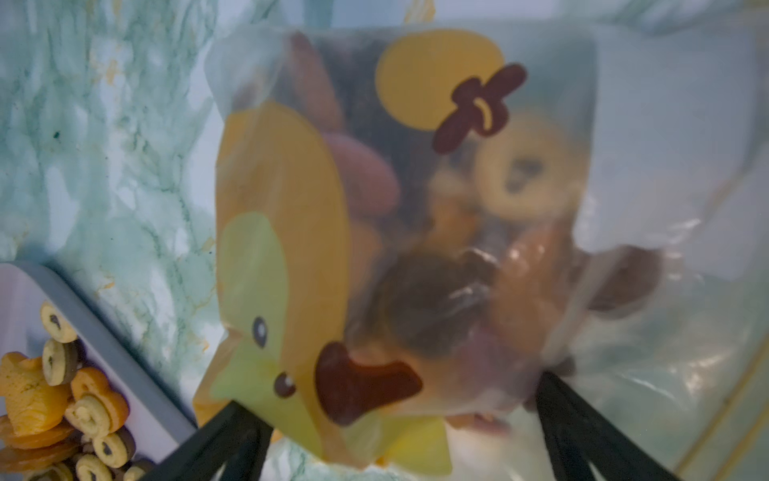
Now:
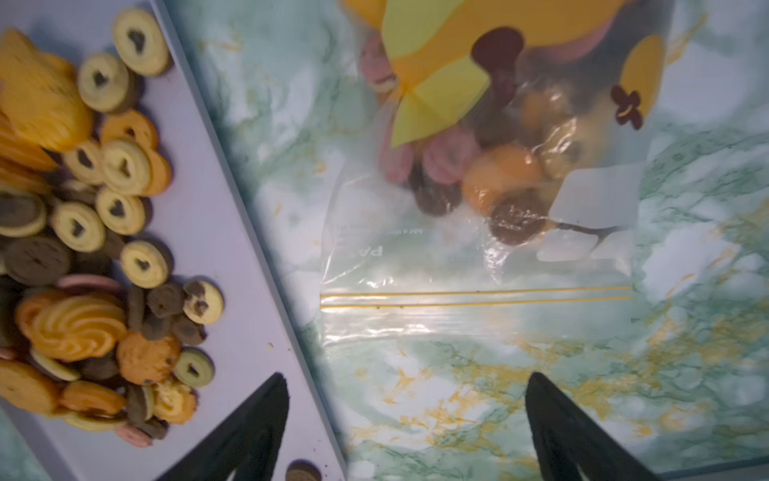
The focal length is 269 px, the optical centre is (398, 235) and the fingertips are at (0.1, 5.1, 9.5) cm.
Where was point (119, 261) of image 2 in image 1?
out of view
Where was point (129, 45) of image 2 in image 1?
[54, 326]
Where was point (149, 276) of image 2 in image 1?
out of view
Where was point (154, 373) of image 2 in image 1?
out of view
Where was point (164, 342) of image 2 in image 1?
out of view
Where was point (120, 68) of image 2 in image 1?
[56, 346]
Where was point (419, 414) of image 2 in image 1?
out of view
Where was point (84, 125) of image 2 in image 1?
[56, 400]
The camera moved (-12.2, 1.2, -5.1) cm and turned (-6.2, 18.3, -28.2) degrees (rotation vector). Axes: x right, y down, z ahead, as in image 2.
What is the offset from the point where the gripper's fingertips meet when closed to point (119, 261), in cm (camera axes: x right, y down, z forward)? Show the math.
Match in image 1: out of view, so can't triangulate
Depth ≈ 18.4 cm
Right of the camera = (x − centre x) × depth / focal length = (119 − 398) × 18.4 / 269 = -19.1 cm
Down from the camera = (y − centre y) × depth / focal length = (261 − 235) × 18.4 / 269 = 1.8 cm
Offset = (right, down, depth) − fingertips = (-19.1, 1.8, 18.4) − (0.1, 5.1, 9.5) = (-19.2, -3.3, 8.9) cm
Between the fingers? no
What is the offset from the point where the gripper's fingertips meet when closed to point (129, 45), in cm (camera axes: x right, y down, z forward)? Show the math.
Match in image 1: (54, 326)
Lens distortion: small
Without the rotation = (54, 326) rotated by (6.2, -18.3, 28.2) degrees = (-356, 8)
Disparity in x = -356 − 129 = -485 px
Pixels from centre = -356 − 398 = -754 px
Depth = (focal length × move right − pixels from centre × move ahead) / disparity = (269 × (-12.2) − (-754) × (-5.1)) / (-485) = (-3281.8 − 3845.4) / (-485) = -7127.2 / (-485) = 14.7 cm
Right of the camera ≈ -14.8 cm
Down from the camera ≈ -9.7 cm
Offset = (right, down, depth) − fingertips = (-14.8, -9.7, 14.7) − (0.1, 5.1, 9.5) = (-14.9, -14.8, 5.2) cm
Between the fingers? no
